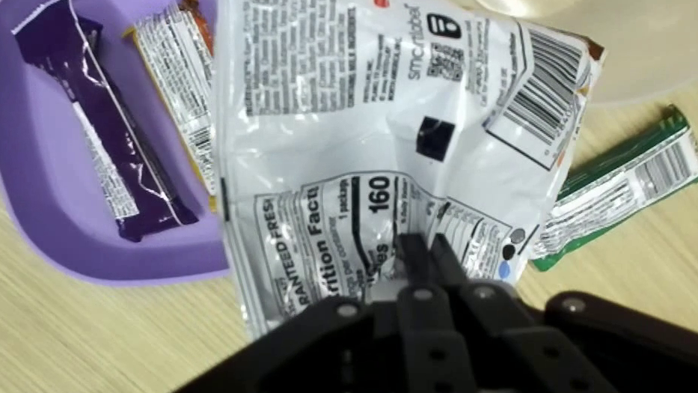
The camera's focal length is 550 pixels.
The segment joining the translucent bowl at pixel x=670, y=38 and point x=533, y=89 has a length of 7.7 inches.
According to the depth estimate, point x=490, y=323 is 4.5 inches from the camera.
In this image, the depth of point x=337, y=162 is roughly 6.3 inches.
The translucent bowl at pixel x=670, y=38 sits 12.0 inches from the camera.
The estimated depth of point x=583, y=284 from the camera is 15.2 inches.
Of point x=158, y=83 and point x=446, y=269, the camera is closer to point x=446, y=269.
